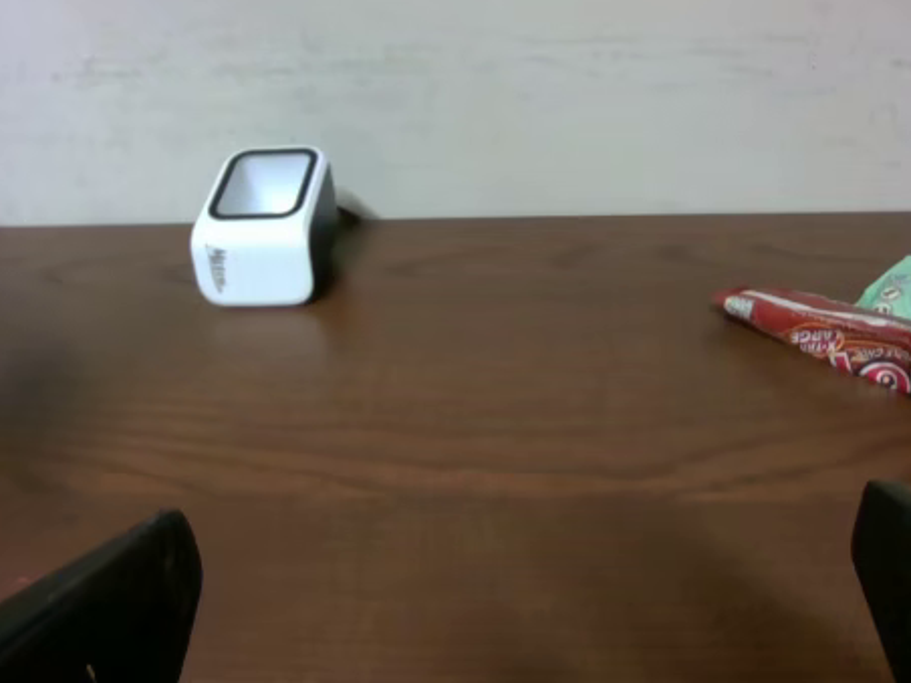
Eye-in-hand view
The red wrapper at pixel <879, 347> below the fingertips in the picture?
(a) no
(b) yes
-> a
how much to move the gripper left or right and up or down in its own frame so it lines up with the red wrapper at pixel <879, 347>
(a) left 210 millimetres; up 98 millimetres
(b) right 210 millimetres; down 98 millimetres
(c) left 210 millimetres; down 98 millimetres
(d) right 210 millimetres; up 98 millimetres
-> b
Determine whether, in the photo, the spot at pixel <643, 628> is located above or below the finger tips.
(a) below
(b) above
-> a
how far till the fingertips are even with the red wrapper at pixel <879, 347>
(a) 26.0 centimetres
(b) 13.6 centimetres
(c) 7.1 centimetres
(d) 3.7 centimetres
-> a
